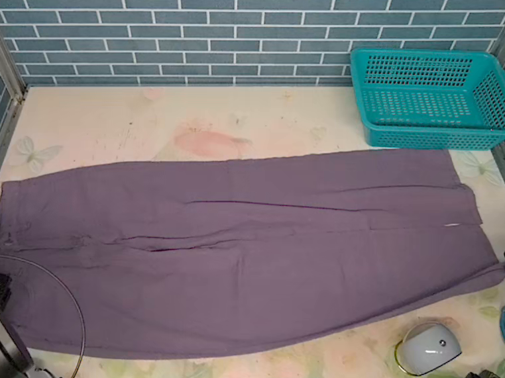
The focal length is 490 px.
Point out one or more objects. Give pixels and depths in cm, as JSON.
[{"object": "teal plastic mesh basket", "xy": [403, 98], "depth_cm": 121.7}]
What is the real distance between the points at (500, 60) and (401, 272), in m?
0.594
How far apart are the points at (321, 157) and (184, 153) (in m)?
0.309
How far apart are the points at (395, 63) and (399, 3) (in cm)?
16.6
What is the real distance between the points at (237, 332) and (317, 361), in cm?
14.2
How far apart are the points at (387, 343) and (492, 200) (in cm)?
40.9
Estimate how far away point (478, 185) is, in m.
1.055
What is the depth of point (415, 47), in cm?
118.3
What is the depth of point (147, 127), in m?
1.156
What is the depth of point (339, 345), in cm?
84.4
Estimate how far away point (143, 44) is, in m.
1.173
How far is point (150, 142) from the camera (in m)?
1.118
